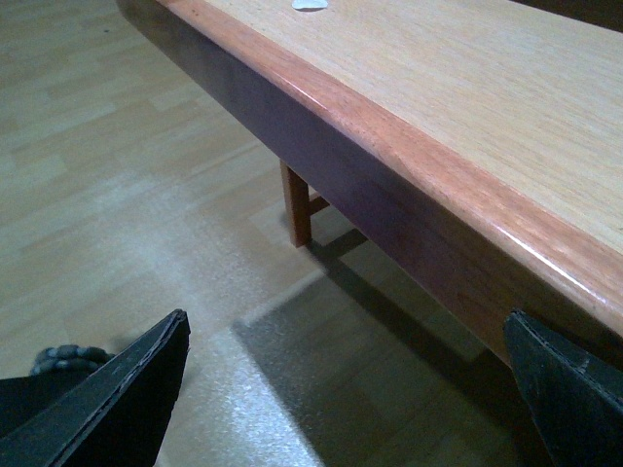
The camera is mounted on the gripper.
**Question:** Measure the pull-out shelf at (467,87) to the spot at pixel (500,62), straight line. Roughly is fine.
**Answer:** 0.03 metres

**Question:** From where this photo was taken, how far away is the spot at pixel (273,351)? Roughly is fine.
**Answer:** 0.80 metres

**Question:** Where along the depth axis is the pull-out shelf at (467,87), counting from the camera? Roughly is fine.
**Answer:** 0.18 metres

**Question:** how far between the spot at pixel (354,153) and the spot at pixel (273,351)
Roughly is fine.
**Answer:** 0.73 metres

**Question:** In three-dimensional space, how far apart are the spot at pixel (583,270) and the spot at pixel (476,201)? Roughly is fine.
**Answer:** 0.03 metres

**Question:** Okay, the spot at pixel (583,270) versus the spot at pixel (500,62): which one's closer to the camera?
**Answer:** the spot at pixel (583,270)

